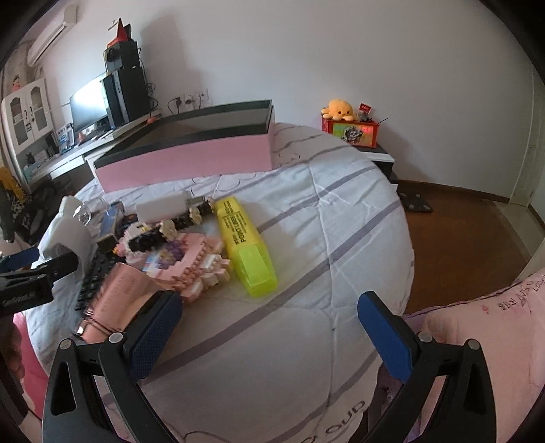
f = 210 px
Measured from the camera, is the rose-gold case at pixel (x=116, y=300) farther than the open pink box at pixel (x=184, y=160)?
no
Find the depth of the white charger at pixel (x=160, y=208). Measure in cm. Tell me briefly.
16.8cm, roughly.
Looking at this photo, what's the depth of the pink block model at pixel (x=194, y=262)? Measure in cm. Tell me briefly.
About 12.0cm.
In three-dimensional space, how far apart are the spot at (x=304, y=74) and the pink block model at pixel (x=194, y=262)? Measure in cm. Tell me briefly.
It's about 133.4cm.
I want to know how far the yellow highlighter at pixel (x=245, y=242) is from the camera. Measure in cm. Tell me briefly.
About 13.7cm from the camera.
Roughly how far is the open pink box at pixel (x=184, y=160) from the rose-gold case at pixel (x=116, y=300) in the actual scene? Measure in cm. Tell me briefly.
They're about 19.7cm apart.
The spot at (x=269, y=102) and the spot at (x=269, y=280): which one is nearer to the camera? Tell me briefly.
The spot at (x=269, y=280), it seems.
